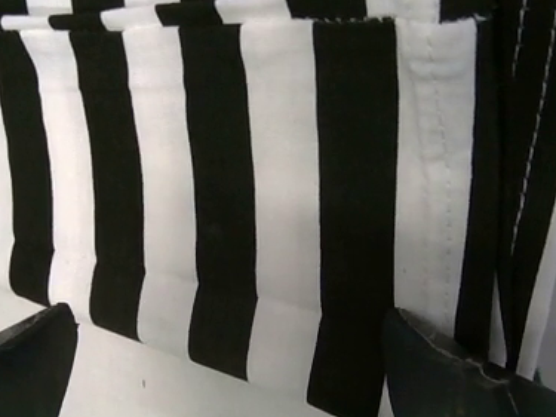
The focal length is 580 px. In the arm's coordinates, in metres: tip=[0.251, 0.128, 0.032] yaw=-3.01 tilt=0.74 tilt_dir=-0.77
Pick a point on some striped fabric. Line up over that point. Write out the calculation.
Striped fabric: at (197, 119)
Going straight down, the gripper lands at: (269, 293)
Gap right in the image ≈ -0.022 m
Gap up in the image ≈ 0.048 m
Image right, in the arm's axes = (cos(yaw), sin(yaw)) = (cos(-3.01), sin(-3.01)) = (-0.991, -0.131)
Image up, in the arm's axes = (-sin(yaw), cos(yaw)) = (0.131, -0.991)
Move = gap right × image right + gap up × image up = -0.022 × (-0.991, -0.131) + 0.048 × (0.131, -0.991) = (0.028, -0.045) m
Target = tip + move = (0.251, 0.128) + (0.028, -0.045) = (0.279, 0.083) m
Distance to move = √(0.028² + (-0.045)²) = 0.053 m
Lined up before the move (within 0.02 m)? 0.053 ≥ 0.02, so no
